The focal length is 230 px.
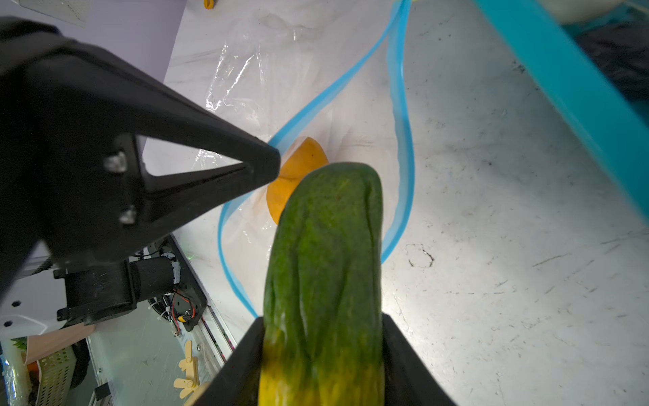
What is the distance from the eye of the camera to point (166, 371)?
0.44 m

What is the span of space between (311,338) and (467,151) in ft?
0.60

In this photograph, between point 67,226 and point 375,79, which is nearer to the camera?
point 67,226

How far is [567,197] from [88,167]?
0.25m

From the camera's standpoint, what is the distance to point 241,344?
3.00 inches

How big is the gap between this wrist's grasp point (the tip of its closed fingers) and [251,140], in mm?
81

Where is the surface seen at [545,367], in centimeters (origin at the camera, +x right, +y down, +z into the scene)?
(15.6, 11.1, 15.8)

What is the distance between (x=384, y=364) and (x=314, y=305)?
3.4 centimetres

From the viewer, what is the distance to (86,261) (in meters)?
0.08

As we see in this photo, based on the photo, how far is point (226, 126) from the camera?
0.324ft

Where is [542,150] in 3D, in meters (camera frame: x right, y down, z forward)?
(0.156, -0.030, 0.160)

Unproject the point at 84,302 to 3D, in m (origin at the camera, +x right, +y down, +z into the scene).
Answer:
(-0.292, 0.123, 0.282)

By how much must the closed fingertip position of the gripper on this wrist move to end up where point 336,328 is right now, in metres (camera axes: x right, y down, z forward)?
(0.006, -0.012, -0.024)

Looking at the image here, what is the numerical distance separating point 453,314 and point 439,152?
0.13m

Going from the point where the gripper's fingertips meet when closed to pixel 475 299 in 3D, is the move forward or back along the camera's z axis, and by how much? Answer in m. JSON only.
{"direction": "forward", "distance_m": 0.086}

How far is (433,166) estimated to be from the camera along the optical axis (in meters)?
0.20

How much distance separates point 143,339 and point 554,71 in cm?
70.5

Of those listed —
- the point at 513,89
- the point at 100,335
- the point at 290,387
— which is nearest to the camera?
the point at 290,387

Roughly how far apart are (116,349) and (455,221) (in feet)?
2.65

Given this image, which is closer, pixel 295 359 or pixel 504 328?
pixel 295 359

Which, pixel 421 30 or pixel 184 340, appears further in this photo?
pixel 184 340

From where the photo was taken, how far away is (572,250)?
5.99 inches

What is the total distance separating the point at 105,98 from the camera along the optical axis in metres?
0.06

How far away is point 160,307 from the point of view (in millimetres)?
442

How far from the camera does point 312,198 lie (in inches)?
3.39

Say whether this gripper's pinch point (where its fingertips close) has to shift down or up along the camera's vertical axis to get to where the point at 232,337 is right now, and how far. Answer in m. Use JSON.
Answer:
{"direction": "down", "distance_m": 0.146}

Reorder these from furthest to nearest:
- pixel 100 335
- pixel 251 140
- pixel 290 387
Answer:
1. pixel 100 335
2. pixel 251 140
3. pixel 290 387
